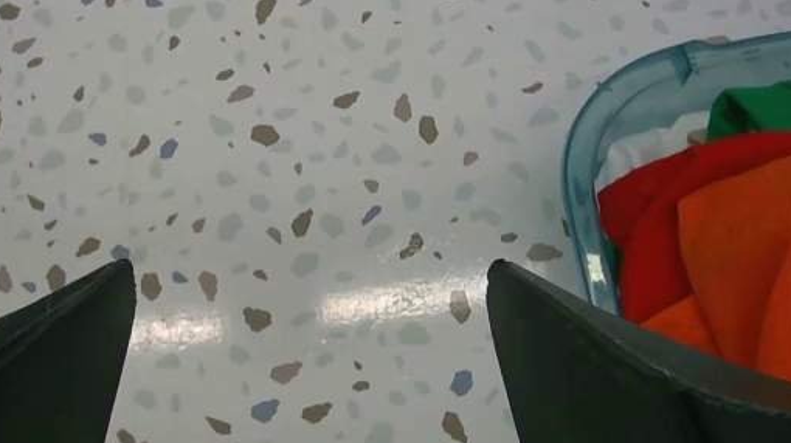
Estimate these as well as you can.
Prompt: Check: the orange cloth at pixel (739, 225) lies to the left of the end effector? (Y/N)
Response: N

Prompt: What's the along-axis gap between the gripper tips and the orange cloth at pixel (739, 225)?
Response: 7 centimetres

